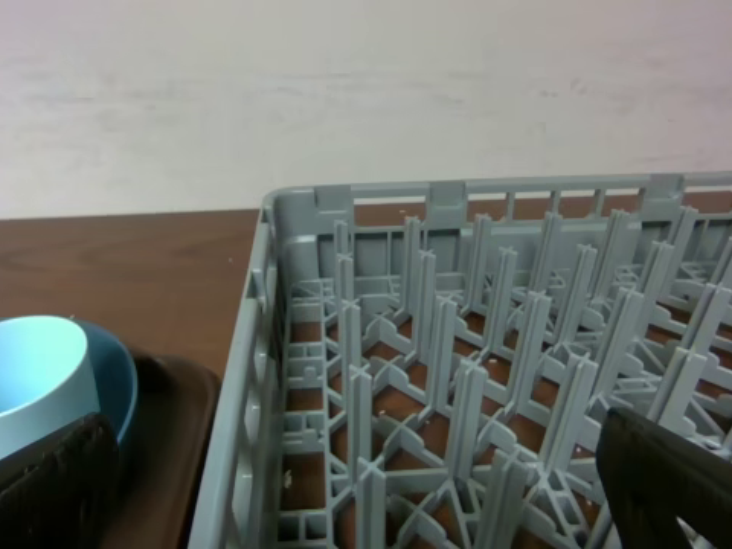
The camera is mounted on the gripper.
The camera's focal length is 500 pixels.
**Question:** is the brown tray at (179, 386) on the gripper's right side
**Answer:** No

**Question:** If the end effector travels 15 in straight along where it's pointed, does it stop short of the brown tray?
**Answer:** No

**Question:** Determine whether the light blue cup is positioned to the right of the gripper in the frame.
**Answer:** No

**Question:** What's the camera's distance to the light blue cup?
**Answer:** 10.6 in

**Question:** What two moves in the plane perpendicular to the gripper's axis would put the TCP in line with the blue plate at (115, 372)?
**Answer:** Left 5.6 in, then down 4.3 in

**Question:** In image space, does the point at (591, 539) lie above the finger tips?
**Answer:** No

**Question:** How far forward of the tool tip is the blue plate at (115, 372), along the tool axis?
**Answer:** 6.9 in

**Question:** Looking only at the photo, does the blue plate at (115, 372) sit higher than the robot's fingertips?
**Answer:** Yes

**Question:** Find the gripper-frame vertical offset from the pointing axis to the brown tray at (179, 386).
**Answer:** Down 5.7 in

